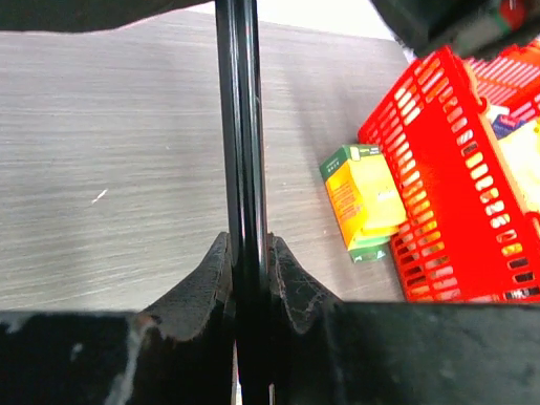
The surface at (360, 116) and the surface at (59, 246): which of them is farther from the lens? Tell me briefly.
=> Looks like the surface at (360, 116).
How far is the surface at (360, 116) to the surface at (405, 4)? Tell me briefly.
=> About 60.8 centimeters, straight-line.
Depth to the surface at (472, 277), please. Tell me briefly.
=> That's 49.4 centimeters.
Estimate the camera's range to the surface at (247, 314). Tell me briefly.
=> The surface at (247, 314) sits about 9.8 centimeters away.
